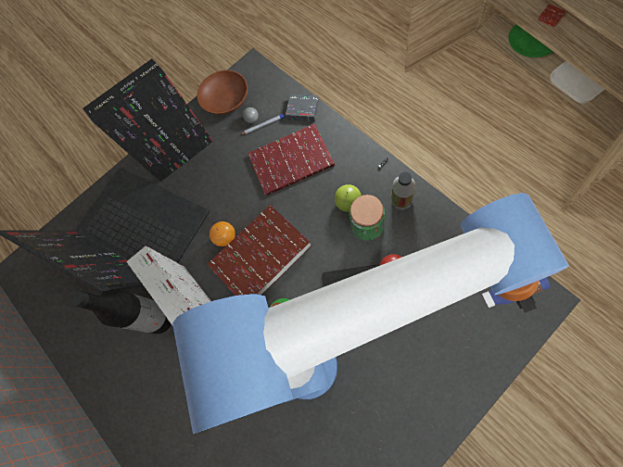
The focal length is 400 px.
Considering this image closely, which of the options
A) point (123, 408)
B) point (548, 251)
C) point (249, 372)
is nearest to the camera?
point (249, 372)

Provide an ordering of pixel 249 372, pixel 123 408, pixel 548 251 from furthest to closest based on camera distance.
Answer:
1. pixel 123 408
2. pixel 548 251
3. pixel 249 372

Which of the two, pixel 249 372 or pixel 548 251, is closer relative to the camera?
pixel 249 372

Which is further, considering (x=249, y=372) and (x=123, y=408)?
(x=123, y=408)

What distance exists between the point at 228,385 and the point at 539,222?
443 mm

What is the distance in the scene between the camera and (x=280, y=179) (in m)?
1.089

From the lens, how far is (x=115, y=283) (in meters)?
0.910

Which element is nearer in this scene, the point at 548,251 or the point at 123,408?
the point at 548,251

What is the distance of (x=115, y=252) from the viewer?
1093 mm

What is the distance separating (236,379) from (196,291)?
61.6cm

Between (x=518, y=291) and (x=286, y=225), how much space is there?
56.5cm

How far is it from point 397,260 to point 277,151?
2.313ft

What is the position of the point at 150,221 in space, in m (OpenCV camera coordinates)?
(-0.438, -0.032, 1.107)

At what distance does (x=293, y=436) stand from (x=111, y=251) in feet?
2.197

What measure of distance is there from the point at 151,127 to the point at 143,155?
8.6 centimetres

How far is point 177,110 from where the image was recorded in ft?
3.322

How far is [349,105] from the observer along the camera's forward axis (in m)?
1.992

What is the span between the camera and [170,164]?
44.57 inches

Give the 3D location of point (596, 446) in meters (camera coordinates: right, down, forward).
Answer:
(1.013, 0.756, 1.368)

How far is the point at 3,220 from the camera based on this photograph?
2.075 metres

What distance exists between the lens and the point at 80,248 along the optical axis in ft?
3.364

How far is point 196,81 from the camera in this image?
2189mm

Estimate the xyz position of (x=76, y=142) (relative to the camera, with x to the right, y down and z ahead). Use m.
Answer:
(-1.247, -0.486, 2.172)
